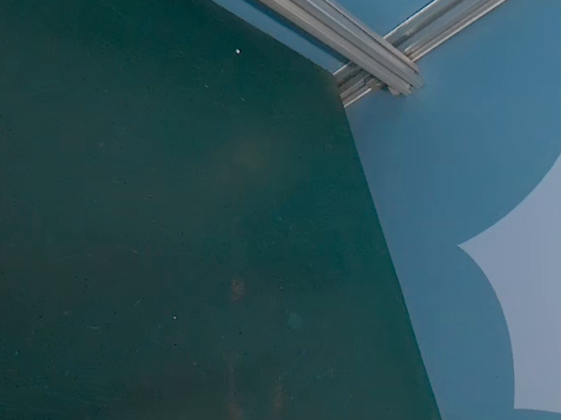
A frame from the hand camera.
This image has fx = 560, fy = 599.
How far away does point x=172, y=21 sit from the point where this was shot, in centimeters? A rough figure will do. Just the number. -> 55
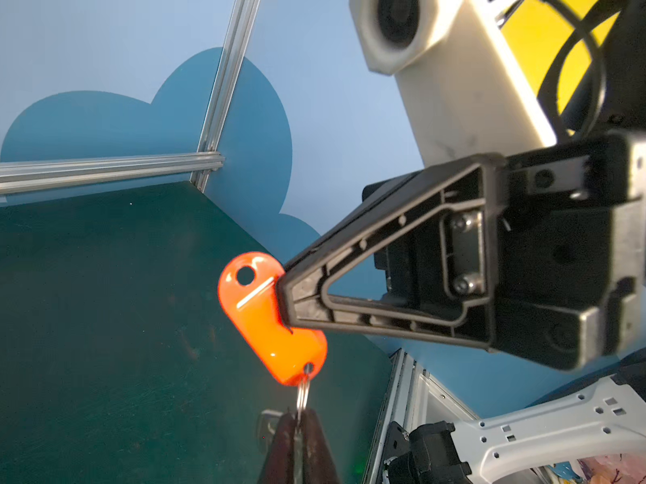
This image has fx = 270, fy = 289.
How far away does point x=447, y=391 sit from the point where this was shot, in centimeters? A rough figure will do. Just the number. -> 68
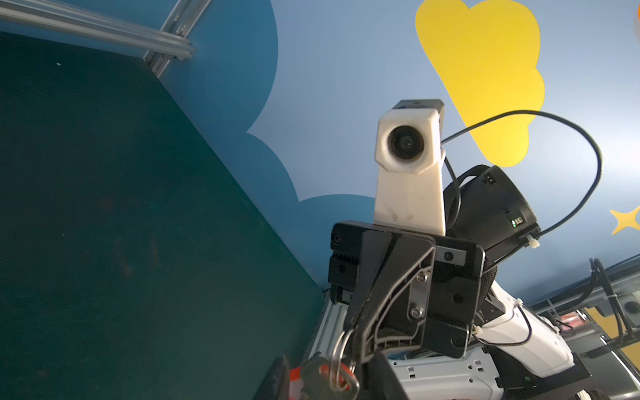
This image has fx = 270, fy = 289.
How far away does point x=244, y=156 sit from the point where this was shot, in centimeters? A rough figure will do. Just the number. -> 70
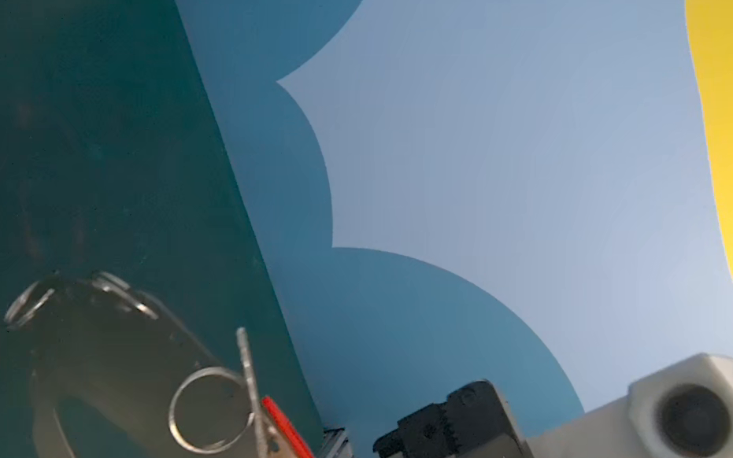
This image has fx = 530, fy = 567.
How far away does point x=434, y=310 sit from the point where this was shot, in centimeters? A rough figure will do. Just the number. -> 70
